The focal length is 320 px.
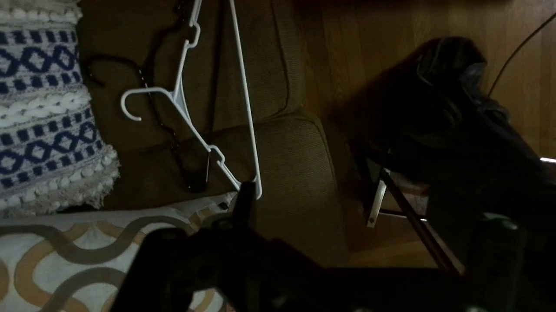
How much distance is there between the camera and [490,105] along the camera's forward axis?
0.68 meters

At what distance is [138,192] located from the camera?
64.6 centimetres

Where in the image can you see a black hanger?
(163,124)

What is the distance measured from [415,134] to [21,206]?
792 mm

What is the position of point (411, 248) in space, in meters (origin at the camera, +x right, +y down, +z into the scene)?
(0.490, 0.344, 1.194)

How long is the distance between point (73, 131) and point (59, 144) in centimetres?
3.0

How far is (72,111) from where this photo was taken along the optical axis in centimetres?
53.2

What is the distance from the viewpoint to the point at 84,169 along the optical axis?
1.865 feet

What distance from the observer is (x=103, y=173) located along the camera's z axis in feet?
1.98

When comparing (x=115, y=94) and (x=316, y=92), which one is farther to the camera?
(x=316, y=92)

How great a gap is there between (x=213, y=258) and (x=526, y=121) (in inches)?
47.92

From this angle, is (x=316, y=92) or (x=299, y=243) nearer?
(x=299, y=243)

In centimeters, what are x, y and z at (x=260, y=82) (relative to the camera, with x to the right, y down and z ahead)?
(-3.5, -13.2, 56.1)

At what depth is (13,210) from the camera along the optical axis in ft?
1.64

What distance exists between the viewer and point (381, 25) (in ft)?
3.08

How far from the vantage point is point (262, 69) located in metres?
0.55

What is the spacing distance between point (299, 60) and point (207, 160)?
9.87 inches

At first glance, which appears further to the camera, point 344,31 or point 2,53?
point 344,31

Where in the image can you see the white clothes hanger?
[178,99]
